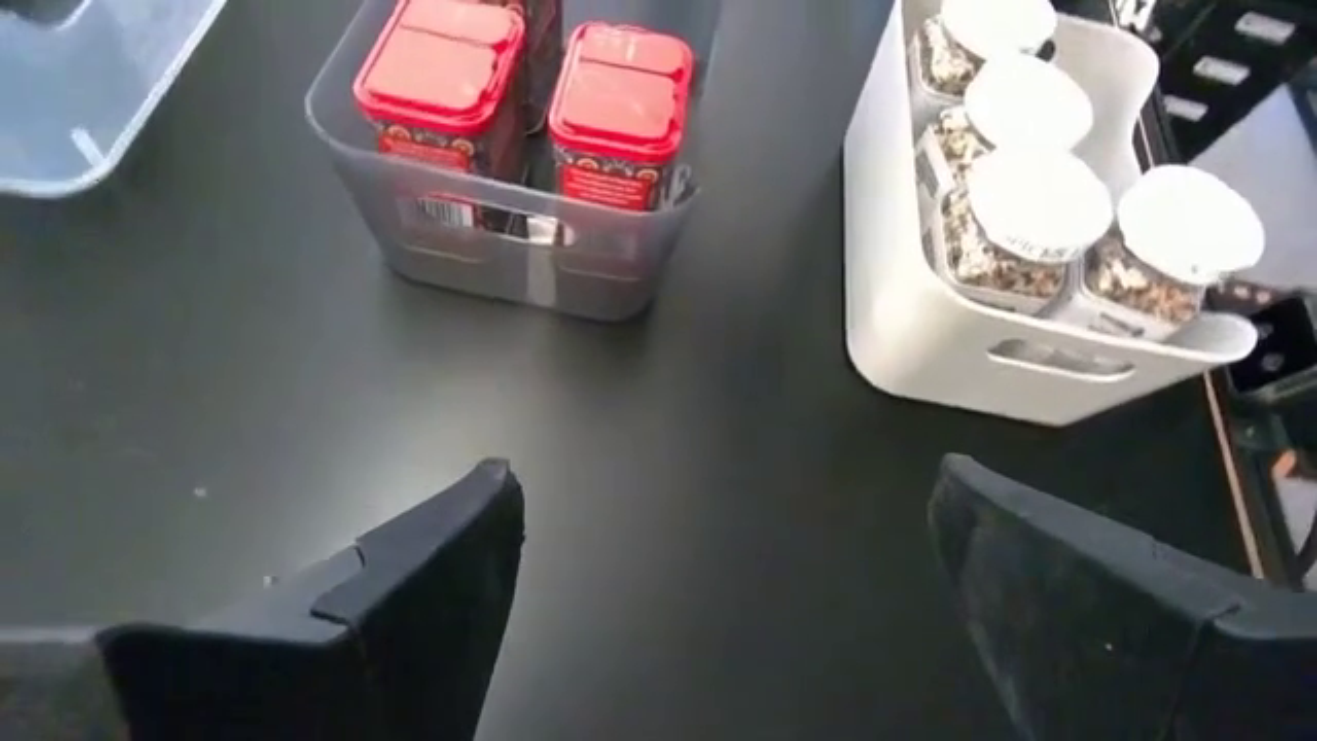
How much is the width of the white-capped spice jar near (x=1017, y=223)? (in centimetres) A rough figure will do. About 5 cm
How far back from the lens is the white cap near (x=1190, y=225)? (in centimetres) A rough figure will do. About 23 cm
Distance between the white-capped spice jar near (x=1017, y=223) and the white cap near (x=1190, y=225) please
(in centimetres) A rough figure will do. About 7 cm
